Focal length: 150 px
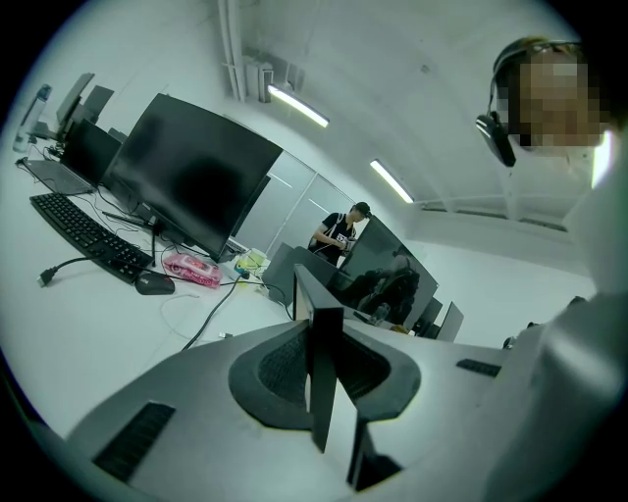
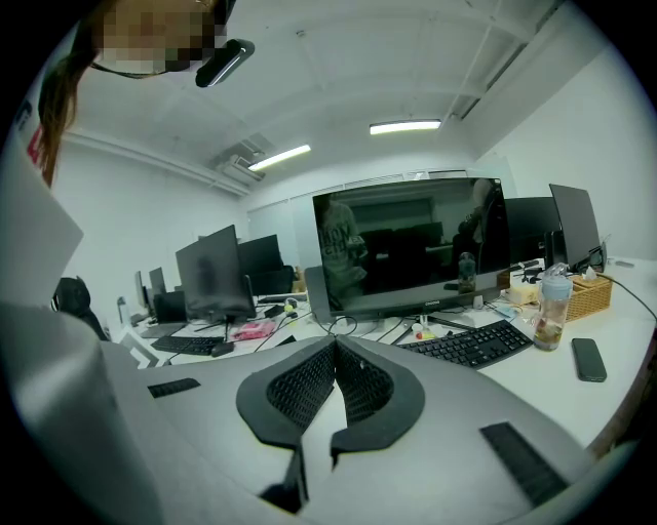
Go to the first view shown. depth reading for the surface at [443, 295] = 2.3 m
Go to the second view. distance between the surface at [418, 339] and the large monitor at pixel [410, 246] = 0.3 m
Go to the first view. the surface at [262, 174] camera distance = 0.4 m
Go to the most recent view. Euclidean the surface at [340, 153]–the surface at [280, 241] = 2.3 m
